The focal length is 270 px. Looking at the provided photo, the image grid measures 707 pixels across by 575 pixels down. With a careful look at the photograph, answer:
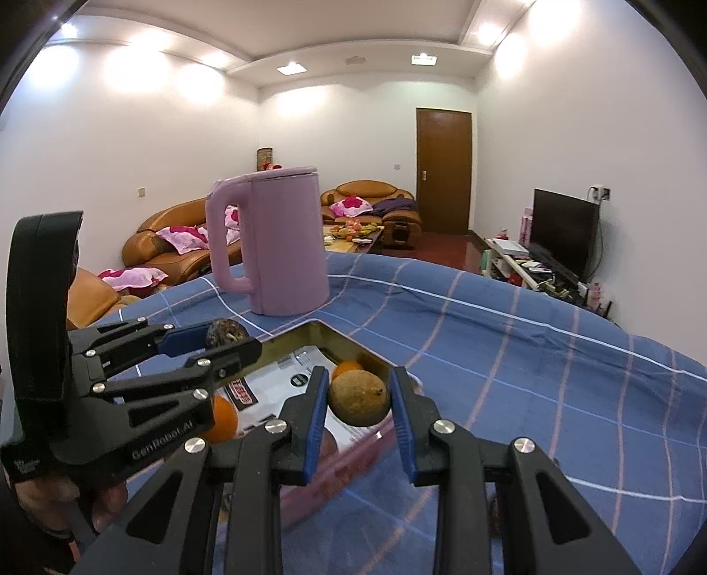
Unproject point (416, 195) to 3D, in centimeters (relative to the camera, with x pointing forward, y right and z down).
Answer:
(400.2, 95.5, -172.8)

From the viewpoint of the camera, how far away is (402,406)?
0.087m

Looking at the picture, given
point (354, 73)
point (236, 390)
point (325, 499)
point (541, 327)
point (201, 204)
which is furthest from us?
point (354, 73)

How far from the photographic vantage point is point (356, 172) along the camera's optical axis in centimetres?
392.5

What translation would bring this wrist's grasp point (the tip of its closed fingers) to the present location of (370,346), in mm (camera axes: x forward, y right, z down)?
(200, 16, 14)

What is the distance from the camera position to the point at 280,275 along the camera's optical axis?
38.1 centimetres

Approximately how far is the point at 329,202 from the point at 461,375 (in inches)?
151.48

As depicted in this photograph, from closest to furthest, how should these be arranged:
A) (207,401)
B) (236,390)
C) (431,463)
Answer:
1. (431,463)
2. (207,401)
3. (236,390)

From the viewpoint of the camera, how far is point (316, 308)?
1.393 feet

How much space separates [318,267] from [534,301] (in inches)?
12.36

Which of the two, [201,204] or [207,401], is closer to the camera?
[207,401]

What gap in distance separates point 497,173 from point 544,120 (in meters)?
1.371

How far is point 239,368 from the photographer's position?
153 mm

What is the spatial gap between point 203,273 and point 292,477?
2.173 metres

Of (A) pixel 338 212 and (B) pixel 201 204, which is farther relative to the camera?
(A) pixel 338 212

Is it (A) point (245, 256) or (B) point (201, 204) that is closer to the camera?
(A) point (245, 256)

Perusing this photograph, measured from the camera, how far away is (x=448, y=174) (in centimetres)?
376.4

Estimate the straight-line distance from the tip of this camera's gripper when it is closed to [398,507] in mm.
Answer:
114

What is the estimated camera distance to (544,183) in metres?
1.680

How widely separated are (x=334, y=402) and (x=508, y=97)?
11.198 ft

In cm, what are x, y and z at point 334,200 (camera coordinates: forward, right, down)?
(374.3, -32.2, -151.8)

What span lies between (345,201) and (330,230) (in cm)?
132.8

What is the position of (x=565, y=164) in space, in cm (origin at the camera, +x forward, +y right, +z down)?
(130.5, 149.2, -100.0)

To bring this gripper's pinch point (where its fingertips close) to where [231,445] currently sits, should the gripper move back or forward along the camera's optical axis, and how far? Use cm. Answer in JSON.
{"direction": "back", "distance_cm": 6.1}

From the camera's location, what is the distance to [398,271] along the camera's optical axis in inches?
16.15

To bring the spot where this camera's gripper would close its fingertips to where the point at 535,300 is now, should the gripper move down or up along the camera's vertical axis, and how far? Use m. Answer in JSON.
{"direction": "up", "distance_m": 0.042}

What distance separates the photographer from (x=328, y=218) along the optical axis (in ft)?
10.925
